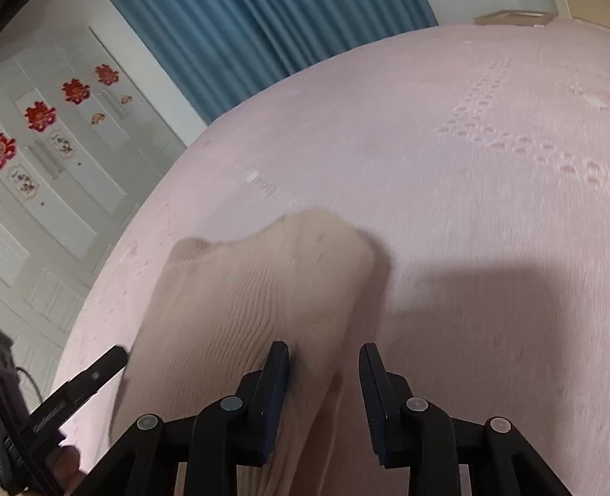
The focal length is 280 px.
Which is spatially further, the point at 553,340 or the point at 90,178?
the point at 90,178

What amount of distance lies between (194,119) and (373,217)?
7.784 ft

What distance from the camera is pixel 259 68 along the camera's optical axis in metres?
1.733

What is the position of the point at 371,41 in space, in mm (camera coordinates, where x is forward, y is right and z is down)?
(1501, 416, -1424)

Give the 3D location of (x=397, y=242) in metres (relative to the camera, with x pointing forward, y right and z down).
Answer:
(0.202, 0.069, -0.005)

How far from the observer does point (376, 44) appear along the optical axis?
3.258 feet

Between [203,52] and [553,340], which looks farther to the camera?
[203,52]

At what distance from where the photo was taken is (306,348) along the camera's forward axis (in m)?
0.129

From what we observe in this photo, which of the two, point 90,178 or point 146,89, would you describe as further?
point 146,89

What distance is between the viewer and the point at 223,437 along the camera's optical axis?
0.059 m

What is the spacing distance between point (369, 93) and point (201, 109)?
6.426 ft

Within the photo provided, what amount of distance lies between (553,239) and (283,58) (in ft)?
6.668

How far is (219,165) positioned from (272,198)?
33.1 cm

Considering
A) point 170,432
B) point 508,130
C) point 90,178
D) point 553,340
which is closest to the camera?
point 170,432

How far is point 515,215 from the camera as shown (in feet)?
0.530

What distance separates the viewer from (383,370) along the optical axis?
0.089 metres

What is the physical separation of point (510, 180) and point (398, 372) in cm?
17.9

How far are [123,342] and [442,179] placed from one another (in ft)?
1.481

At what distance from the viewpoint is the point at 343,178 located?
0.300 metres

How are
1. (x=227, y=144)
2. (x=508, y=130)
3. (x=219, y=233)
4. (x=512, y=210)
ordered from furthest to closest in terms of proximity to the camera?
1. (x=227, y=144)
2. (x=219, y=233)
3. (x=508, y=130)
4. (x=512, y=210)

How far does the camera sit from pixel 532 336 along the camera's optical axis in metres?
0.109

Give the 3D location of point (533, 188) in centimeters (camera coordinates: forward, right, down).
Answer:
(16.6, 17.9, -5.4)

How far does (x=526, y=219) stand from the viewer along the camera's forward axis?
15.4 cm
